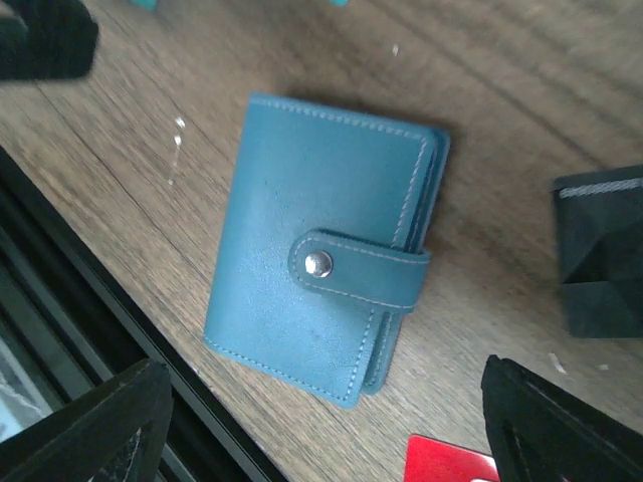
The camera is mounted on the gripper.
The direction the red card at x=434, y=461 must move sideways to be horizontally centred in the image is left.
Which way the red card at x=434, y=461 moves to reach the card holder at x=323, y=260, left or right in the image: left.
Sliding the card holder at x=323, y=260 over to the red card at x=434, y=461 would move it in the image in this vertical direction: down.
